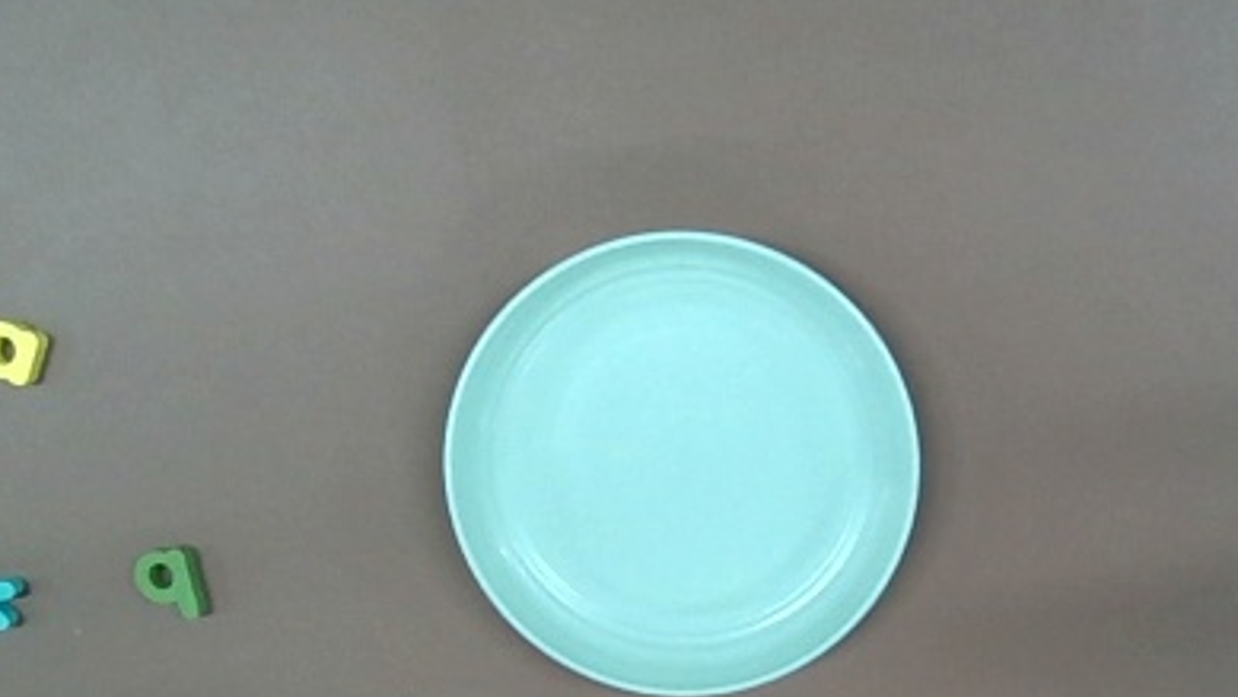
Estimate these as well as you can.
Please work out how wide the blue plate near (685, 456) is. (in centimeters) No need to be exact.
20
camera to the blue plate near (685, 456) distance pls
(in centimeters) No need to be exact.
54
